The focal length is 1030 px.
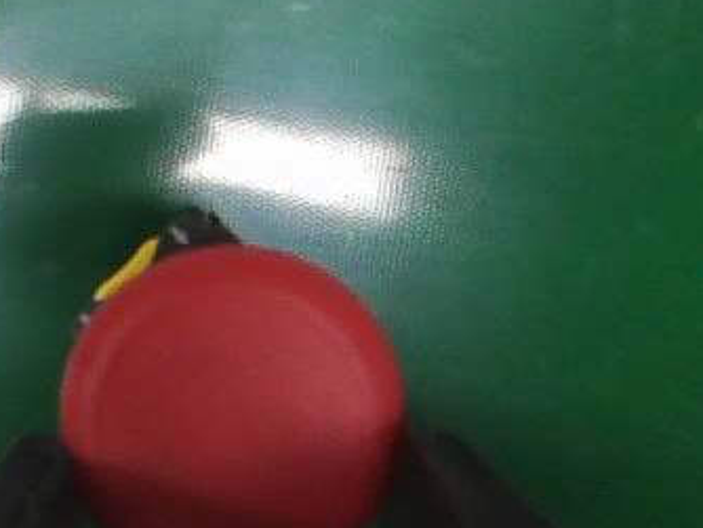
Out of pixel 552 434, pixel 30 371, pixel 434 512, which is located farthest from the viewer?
pixel 552 434

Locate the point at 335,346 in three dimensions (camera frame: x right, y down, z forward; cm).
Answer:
(-0.2, 0.9, 11.8)

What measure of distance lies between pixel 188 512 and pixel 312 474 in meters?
0.015

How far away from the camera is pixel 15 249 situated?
0.177 metres

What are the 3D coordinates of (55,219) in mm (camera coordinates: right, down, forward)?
(-52, -8, 178)

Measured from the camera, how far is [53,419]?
18.1cm

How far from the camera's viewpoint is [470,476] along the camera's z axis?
0.112 metres

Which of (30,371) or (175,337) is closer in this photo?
(175,337)

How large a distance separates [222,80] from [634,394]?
0.097m

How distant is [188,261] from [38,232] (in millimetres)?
70

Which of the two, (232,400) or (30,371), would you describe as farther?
(30,371)

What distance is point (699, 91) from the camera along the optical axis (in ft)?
0.655

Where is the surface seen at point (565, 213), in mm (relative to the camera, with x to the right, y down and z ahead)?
(39, -9, 197)

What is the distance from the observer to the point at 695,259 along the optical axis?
203 millimetres

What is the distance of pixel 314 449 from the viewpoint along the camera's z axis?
0.388 feet

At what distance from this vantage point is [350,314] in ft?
0.394

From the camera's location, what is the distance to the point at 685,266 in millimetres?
203

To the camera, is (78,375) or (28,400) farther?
(28,400)

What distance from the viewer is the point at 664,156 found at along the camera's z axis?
7.87 inches

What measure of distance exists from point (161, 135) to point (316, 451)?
0.082m

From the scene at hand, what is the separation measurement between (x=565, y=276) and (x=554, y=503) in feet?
0.142

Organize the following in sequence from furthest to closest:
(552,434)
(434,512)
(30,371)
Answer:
(552,434) > (30,371) > (434,512)

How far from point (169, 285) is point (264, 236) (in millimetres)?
71
